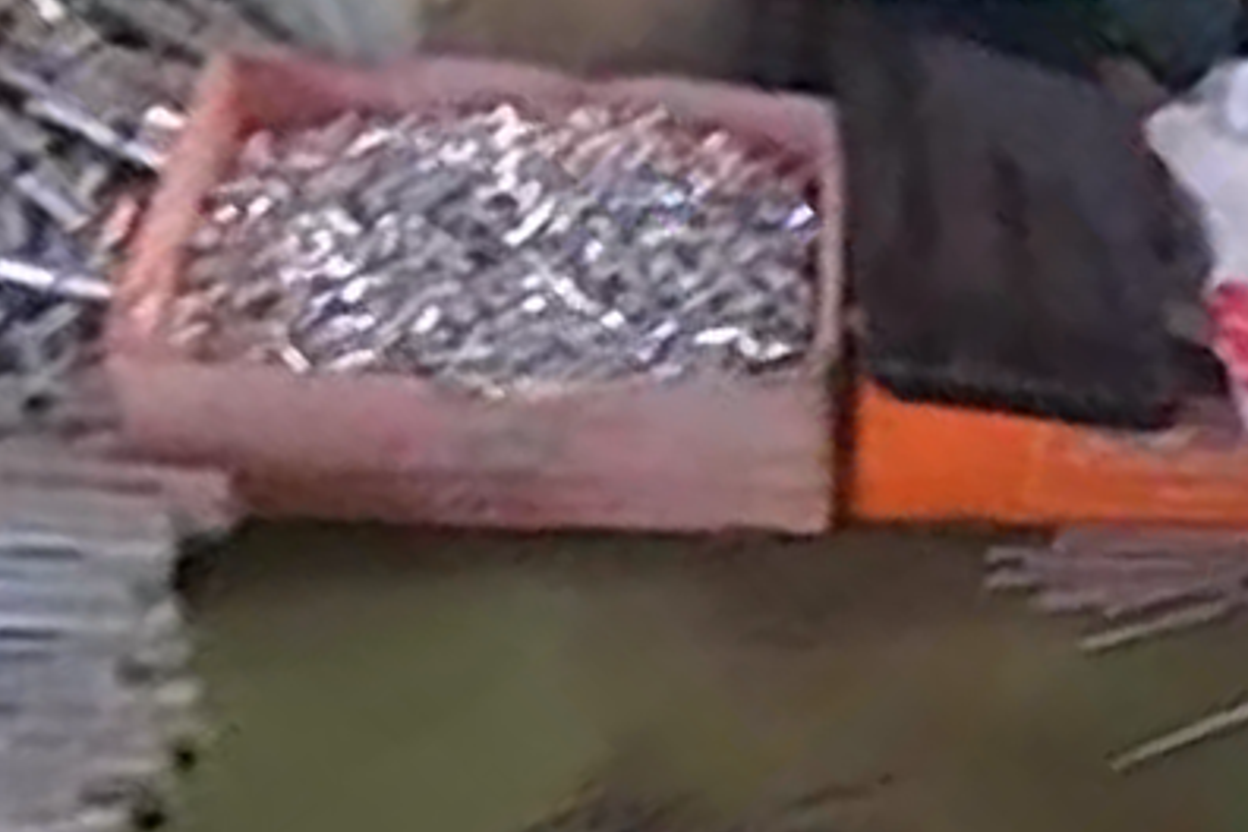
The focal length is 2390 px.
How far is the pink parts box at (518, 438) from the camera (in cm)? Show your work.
Endpoints: (117, 293), (843, 321)
True size ≈ 19.2 cm
Size in the image = √((843 − 117)² + (321 − 293)²) = 727 px
Depth = focal length × true size ÷ size in the image = 2390 × 19.2 ÷ 727 = 63.1 cm
